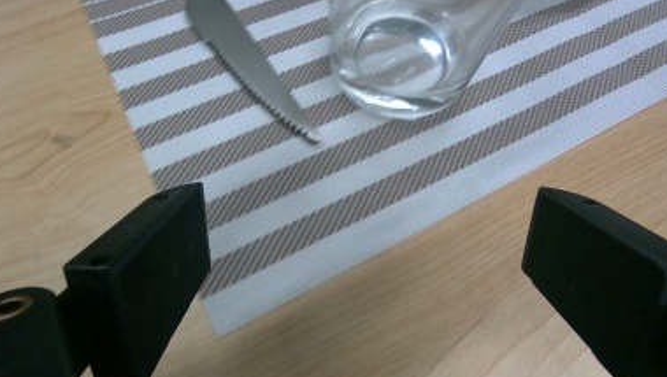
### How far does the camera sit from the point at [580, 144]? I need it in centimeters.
Its depth is about 17 cm.

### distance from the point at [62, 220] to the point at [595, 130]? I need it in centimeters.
About 23 cm.

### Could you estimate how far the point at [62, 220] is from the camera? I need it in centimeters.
The point at [62, 220] sits about 15 cm away.

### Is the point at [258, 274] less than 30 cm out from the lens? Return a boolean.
True

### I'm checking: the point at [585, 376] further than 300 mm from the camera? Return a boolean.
False

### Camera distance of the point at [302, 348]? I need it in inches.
I'd say 5 in.

